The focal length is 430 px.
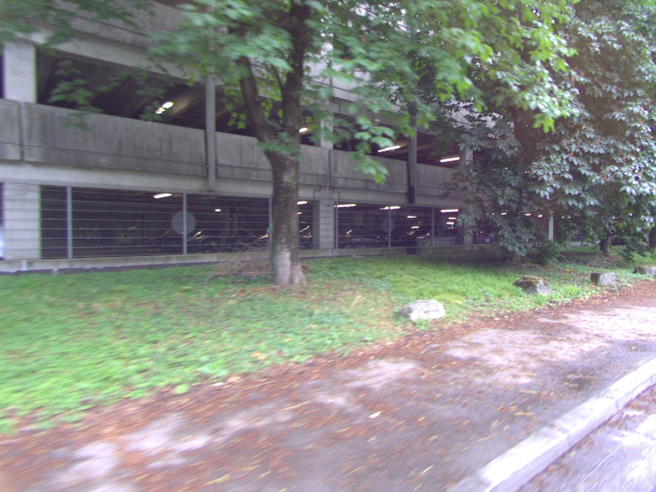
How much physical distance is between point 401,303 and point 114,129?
7720mm

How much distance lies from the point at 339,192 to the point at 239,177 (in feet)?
12.2

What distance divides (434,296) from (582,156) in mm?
4892

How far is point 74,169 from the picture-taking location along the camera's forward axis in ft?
32.4

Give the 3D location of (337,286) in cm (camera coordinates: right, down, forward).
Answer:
(18, 71, 795)

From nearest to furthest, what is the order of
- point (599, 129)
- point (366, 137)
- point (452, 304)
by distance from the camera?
1. point (366, 137)
2. point (452, 304)
3. point (599, 129)

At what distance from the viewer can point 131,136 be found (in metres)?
10.4

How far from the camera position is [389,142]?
4.42m

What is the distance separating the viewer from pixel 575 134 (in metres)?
9.48

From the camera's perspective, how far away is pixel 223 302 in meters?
6.56

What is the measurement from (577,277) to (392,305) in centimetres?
698

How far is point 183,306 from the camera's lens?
631 centimetres

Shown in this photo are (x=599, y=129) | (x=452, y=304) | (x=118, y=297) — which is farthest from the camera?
(x=599, y=129)

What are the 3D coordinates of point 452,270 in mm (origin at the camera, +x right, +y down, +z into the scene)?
(3046, 572, 10396)

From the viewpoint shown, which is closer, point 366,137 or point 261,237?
point 366,137

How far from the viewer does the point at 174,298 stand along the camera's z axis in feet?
21.5

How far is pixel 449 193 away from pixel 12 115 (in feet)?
47.1

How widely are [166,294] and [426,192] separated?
1211 cm

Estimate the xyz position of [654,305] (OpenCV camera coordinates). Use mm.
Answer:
(6392, 1121, 8168)

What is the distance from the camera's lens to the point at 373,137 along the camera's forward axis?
4.44 metres

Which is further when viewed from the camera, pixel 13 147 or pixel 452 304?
pixel 13 147

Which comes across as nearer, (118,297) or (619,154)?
(118,297)

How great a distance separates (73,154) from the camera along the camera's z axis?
31.8ft
